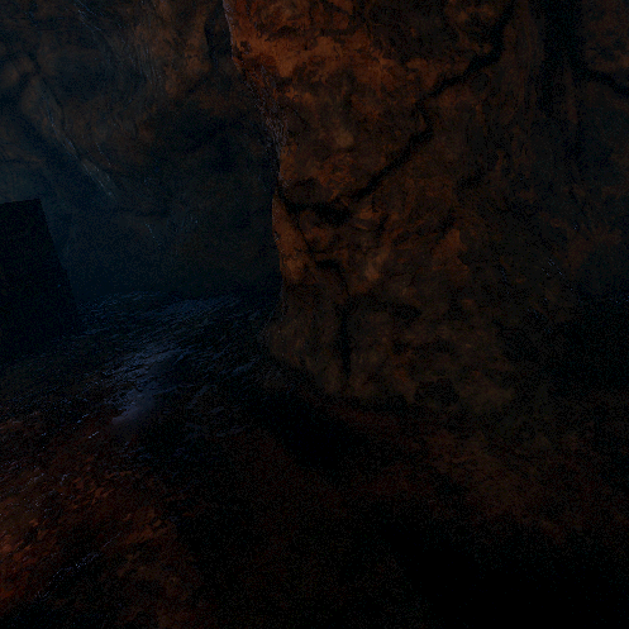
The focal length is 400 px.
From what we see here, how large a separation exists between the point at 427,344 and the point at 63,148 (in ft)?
24.3

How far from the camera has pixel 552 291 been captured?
2613 millimetres

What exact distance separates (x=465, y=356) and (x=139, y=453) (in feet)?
6.48

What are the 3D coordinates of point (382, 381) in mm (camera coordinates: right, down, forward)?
(404, 391, 2500)

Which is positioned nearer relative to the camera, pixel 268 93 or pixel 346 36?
pixel 346 36

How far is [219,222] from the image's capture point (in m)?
5.56

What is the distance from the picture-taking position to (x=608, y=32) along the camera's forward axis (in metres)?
3.58

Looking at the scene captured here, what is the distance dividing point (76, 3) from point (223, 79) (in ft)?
8.22

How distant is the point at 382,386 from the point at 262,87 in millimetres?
2182

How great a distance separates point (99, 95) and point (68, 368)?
4.45 metres

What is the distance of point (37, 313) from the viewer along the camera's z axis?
4.57 m

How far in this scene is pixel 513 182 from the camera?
10.7 ft

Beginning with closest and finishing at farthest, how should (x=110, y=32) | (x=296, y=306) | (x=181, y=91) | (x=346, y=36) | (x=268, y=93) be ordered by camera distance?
1. (x=346, y=36)
2. (x=268, y=93)
3. (x=296, y=306)
4. (x=181, y=91)
5. (x=110, y=32)

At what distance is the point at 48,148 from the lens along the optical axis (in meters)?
7.00

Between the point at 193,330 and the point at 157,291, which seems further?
the point at 157,291

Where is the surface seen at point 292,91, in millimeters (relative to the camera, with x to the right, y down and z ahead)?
(-142, -1454, 2513)

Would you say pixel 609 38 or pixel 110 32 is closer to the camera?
pixel 609 38

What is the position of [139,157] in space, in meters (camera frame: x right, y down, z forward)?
(-2.56, -2.30, 5.62)

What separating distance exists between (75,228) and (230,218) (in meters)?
3.44

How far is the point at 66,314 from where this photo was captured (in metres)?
4.98

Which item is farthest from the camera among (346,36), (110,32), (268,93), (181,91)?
(110,32)

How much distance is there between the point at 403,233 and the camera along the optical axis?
2.41m

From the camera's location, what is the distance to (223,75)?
4.51 meters
